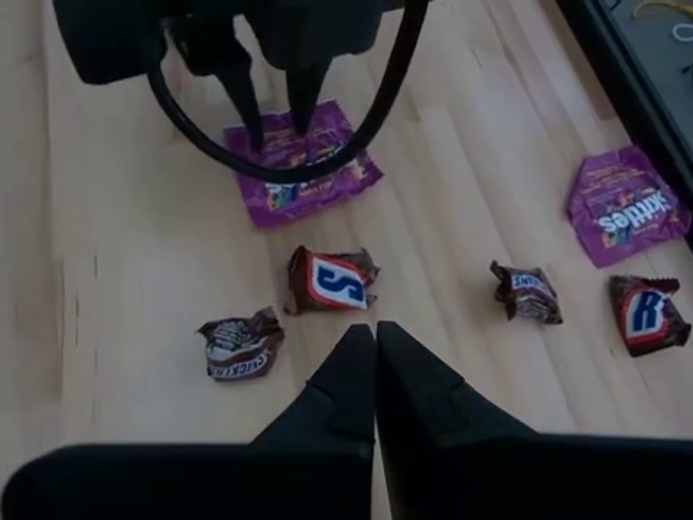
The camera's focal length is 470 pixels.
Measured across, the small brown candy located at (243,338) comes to 4 cm.
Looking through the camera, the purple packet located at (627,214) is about 30 cm away.
